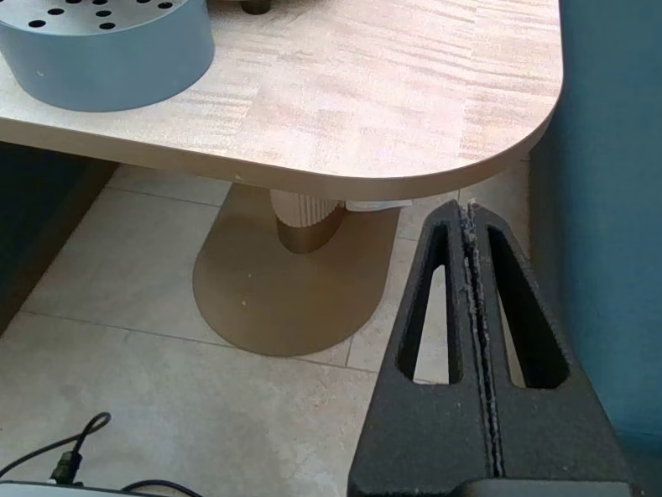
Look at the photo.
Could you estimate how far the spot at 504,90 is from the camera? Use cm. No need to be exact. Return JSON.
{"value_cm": 35}
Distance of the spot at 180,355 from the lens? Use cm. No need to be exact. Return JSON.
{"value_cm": 104}
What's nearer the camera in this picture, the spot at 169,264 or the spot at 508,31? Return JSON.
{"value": "spot at 508,31"}
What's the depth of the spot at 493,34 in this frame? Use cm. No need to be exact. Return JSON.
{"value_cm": 39}
